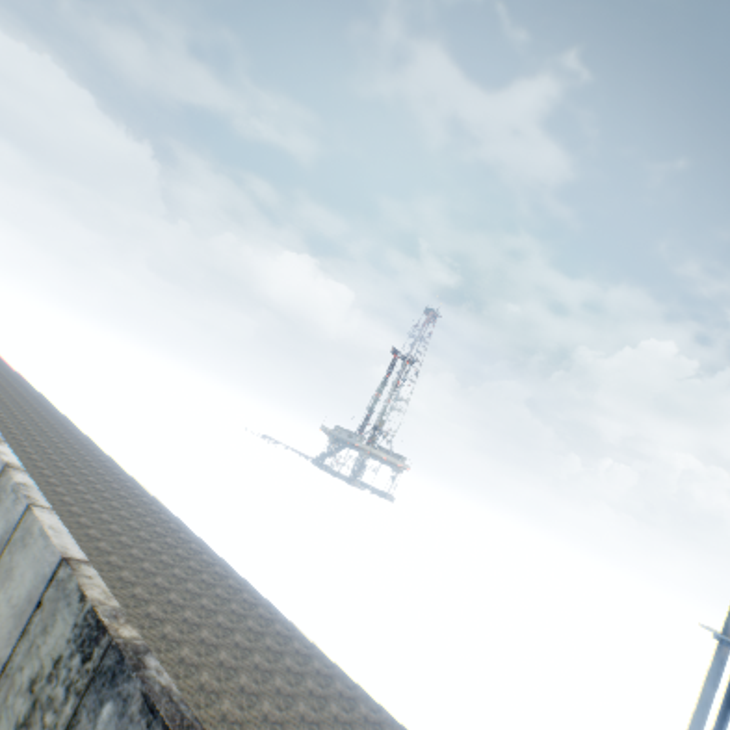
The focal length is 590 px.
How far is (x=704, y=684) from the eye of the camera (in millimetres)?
15832

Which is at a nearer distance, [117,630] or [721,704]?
[117,630]

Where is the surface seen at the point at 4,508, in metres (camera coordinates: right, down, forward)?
(-3.52, 1.43, 6.16)

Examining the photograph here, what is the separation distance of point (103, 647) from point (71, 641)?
45 centimetres

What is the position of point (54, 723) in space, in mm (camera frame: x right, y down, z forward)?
(-1941, 2282, 3899)

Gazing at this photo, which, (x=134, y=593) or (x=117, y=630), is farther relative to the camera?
(x=134, y=593)

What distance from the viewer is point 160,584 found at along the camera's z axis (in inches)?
660

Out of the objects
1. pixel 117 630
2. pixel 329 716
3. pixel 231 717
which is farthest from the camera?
pixel 329 716

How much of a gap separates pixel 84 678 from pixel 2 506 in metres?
3.01

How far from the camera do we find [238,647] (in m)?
14.7

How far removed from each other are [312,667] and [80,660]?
12896 millimetres

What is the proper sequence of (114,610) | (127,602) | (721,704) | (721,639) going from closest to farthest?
(114,610) → (127,602) → (721,639) → (721,704)

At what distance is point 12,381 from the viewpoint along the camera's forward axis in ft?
141

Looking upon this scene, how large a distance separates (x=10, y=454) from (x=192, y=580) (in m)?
12.3

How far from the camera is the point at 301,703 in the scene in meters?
13.2

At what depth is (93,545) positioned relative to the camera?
1756 cm

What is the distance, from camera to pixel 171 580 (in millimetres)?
17417

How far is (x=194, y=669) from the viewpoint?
12647 mm

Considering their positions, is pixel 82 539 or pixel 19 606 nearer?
pixel 19 606

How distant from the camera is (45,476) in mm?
22616

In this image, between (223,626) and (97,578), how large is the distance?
40.1ft

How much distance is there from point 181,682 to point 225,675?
1.34 m

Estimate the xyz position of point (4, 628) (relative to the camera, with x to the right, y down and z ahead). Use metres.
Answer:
(-2.86, 2.13, 4.99)
